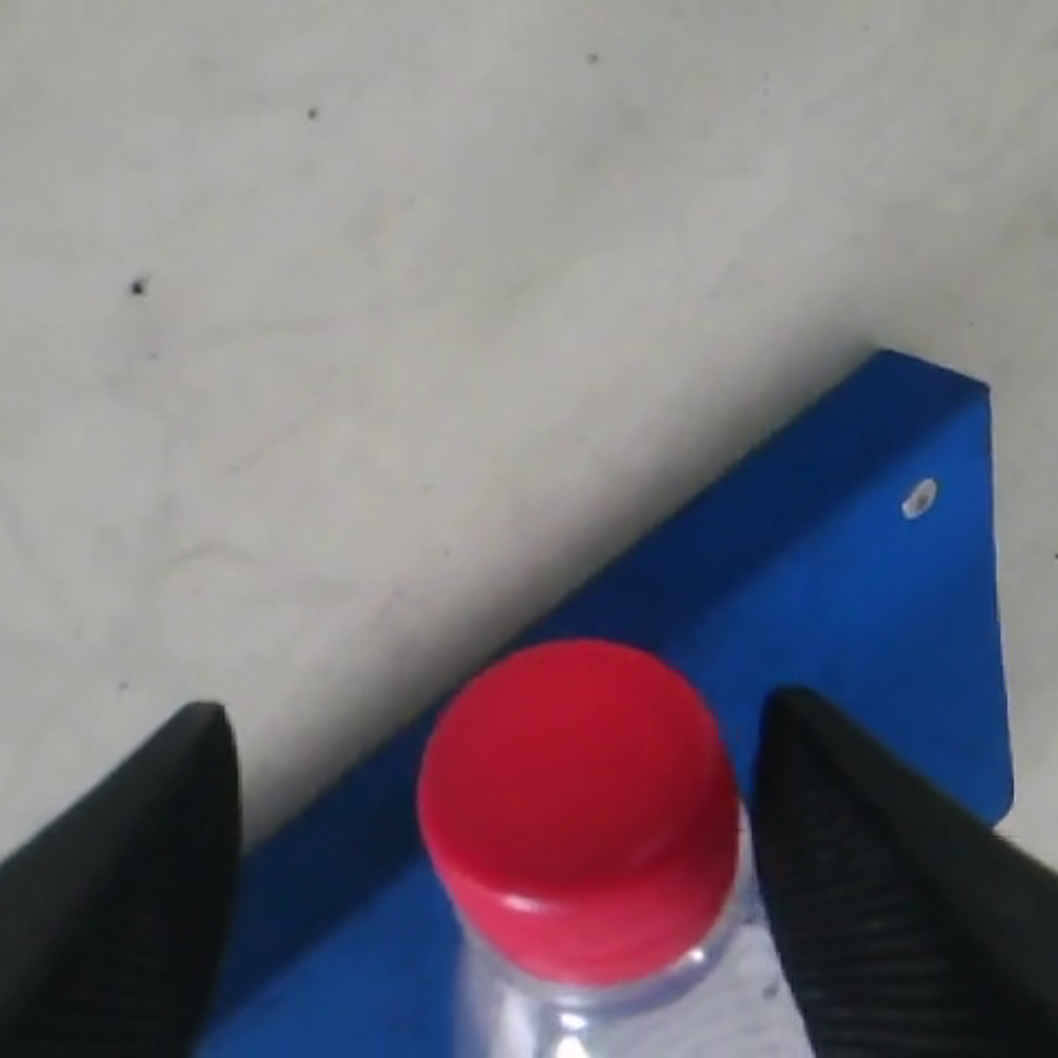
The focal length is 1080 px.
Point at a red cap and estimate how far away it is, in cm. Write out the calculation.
Position in the image: (574, 805)
Edges: (524, 649), (641, 984)
Span in the image = √((641 − 524)² + (984 − 649)²) = 355 px
Physical span ≈ 3.4 cm
Depth = focal length × physical span / span in the image = 1080 × 3.4 / 355 = 10.3 cm
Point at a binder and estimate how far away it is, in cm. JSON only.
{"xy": [860, 574], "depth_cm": 18.7}
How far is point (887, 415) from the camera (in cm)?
18.7
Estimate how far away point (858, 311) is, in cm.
19.6
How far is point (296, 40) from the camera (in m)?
0.125
